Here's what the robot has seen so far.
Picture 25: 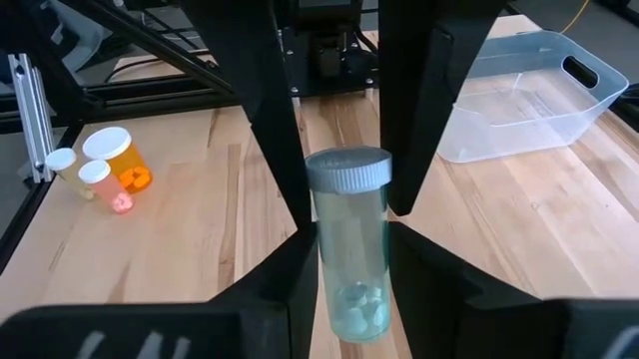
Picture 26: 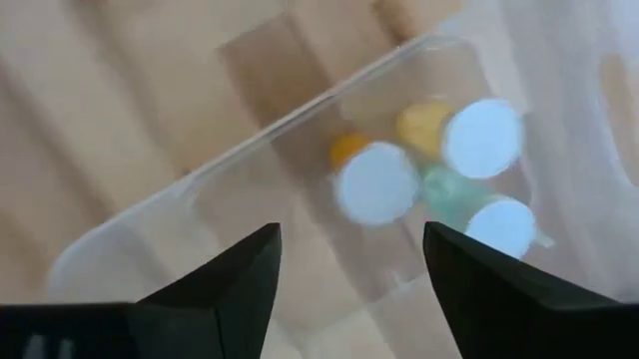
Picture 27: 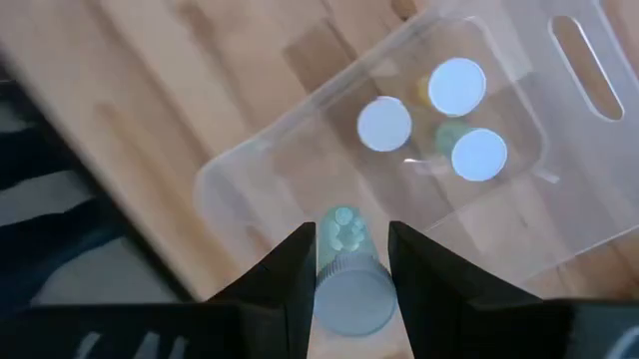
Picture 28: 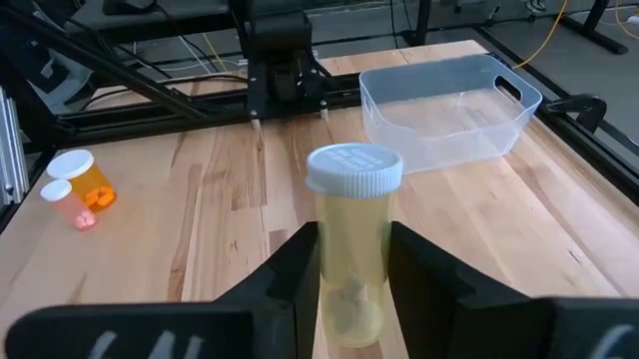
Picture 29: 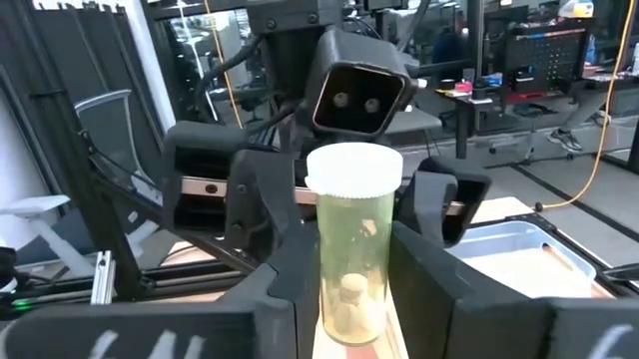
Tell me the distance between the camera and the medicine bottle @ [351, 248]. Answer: 93 mm
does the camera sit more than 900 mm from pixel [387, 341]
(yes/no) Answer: no
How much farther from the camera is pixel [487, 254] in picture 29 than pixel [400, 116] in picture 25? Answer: 428 mm
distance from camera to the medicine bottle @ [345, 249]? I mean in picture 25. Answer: 96 mm
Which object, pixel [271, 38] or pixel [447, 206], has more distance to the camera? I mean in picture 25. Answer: pixel [447, 206]
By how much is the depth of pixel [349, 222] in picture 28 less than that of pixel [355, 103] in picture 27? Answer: 137 mm
